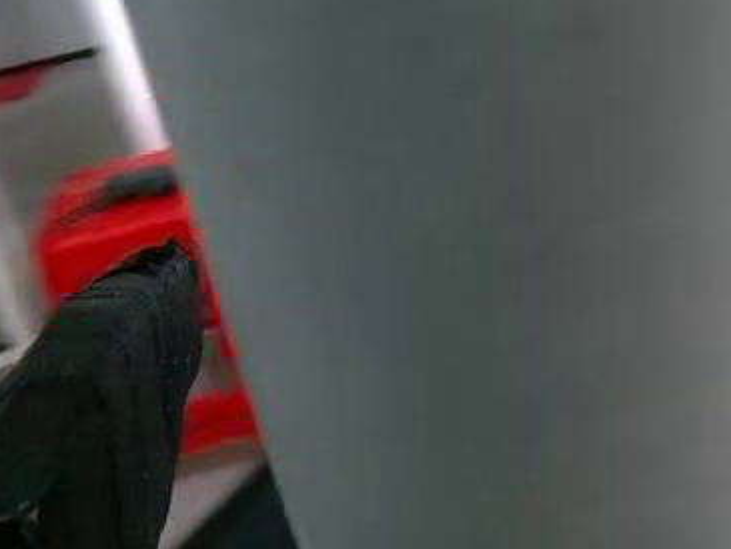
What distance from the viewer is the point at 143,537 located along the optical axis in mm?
80

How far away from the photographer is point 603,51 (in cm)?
3.9

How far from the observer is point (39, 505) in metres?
0.064

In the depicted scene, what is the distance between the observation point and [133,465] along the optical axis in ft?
0.257

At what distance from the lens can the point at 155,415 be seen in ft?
0.273

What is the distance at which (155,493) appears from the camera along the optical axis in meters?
0.083

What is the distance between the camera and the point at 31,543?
0.064m

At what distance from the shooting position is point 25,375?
74 millimetres
